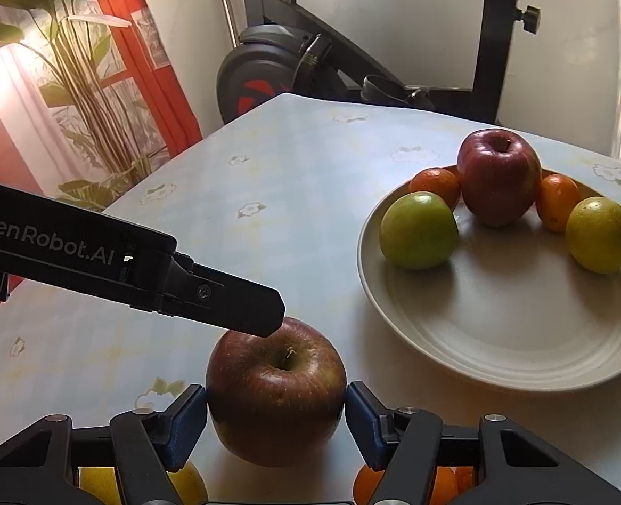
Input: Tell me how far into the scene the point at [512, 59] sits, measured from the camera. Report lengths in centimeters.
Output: 83.4
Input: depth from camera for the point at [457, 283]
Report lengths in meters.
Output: 0.229
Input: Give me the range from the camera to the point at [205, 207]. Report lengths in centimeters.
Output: 37.4
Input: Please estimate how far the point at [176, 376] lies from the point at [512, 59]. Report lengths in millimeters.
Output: 1031
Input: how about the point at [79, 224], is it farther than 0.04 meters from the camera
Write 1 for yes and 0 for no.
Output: 1
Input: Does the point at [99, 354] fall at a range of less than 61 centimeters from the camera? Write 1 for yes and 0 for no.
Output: 1
